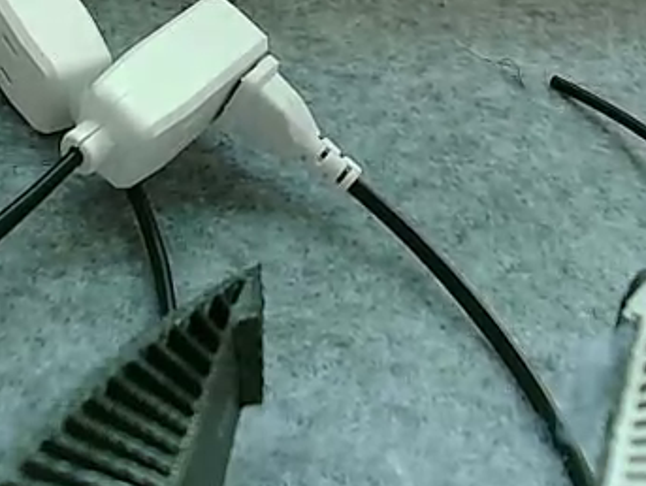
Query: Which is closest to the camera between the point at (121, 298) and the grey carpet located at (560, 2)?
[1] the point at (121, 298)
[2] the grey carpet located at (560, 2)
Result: [1] the point at (121, 298)
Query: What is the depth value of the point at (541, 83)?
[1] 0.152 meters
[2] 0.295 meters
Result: [2] 0.295 meters
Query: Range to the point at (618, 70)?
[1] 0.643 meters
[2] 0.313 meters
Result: [2] 0.313 meters
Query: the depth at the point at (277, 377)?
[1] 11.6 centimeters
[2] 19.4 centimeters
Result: [2] 19.4 centimeters
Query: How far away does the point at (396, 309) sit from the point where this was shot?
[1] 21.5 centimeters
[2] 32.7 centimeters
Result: [1] 21.5 centimeters
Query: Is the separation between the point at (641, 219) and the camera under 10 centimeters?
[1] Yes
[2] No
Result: [2] No
